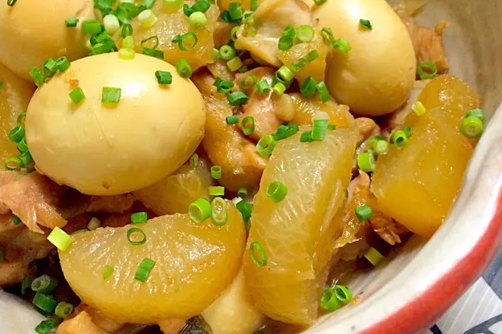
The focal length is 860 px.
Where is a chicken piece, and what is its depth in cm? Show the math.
Position in the image: (227, 140)
Endpoints: (197, 73), (248, 187)
Apparent size = √((248 − 197)² + (187 − 73)²) = 125 px
Physical size ≈ 3.9 cm
Depth = focal length × physical size ÷ apparent size = 860 × 3.9 ÷ 125 = 26.8 cm
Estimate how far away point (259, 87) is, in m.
0.275
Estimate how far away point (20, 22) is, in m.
0.277
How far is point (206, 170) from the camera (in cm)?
27.1
